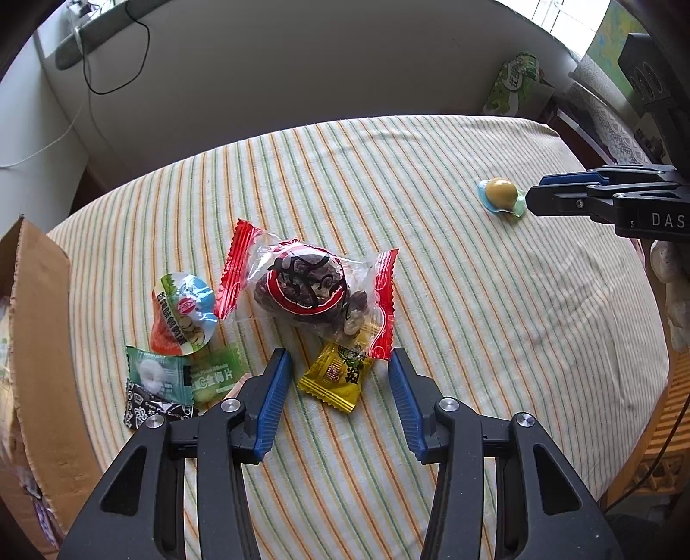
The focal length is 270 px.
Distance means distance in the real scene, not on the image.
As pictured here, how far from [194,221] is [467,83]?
0.814m

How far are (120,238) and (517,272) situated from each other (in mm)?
279

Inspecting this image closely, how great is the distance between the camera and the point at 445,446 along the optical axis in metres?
0.064

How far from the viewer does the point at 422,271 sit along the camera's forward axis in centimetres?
14.7

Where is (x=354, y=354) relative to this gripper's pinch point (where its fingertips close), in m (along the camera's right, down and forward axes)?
(0.007, -0.004, -0.014)

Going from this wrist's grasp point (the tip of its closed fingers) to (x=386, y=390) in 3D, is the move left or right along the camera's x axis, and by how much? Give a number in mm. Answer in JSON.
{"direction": "right", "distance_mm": 23}

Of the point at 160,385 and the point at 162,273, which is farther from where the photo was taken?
the point at 162,273

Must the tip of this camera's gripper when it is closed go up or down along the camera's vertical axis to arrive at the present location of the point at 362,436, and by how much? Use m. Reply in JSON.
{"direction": "down", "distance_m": 0.036}

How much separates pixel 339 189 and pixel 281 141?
68 millimetres

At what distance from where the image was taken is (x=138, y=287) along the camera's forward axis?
0.421 feet

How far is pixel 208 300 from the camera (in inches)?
4.54

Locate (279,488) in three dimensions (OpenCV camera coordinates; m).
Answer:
(-0.029, 0.097, 0.098)

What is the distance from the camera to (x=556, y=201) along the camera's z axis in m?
0.110

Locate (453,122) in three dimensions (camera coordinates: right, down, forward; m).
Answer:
(0.113, -0.163, 0.210)

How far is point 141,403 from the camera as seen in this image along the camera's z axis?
0.323 feet

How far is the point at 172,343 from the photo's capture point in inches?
4.26

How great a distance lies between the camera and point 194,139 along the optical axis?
1.535 ft

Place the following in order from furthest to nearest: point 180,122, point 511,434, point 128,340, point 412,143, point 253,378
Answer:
point 180,122 → point 412,143 → point 128,340 → point 253,378 → point 511,434

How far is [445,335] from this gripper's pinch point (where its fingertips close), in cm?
5.8

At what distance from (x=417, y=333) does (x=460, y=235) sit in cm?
7.5

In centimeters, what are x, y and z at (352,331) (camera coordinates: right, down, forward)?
(0.6, 1.9, 11.3)

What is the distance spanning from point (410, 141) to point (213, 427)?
22.6cm

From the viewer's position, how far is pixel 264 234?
0.418 ft

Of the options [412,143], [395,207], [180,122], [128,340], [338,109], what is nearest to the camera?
[128,340]

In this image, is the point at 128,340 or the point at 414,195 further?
the point at 414,195

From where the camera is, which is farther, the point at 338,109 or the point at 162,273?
the point at 338,109

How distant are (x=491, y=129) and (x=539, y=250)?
0.153m
